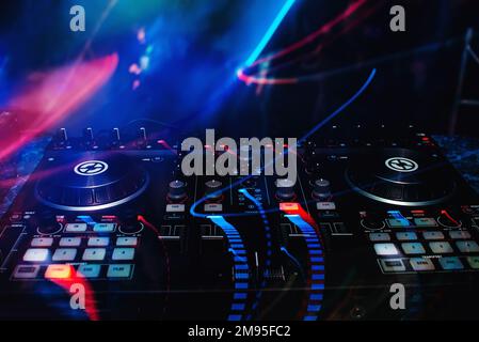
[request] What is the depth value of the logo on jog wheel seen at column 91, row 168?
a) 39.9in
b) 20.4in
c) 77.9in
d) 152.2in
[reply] a)
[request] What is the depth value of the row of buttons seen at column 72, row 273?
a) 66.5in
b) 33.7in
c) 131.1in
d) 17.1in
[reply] b)
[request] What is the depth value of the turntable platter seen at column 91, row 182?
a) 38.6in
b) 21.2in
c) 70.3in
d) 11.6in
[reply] a)
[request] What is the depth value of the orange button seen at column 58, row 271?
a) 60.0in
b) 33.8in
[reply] b)
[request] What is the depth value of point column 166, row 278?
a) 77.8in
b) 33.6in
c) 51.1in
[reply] b)
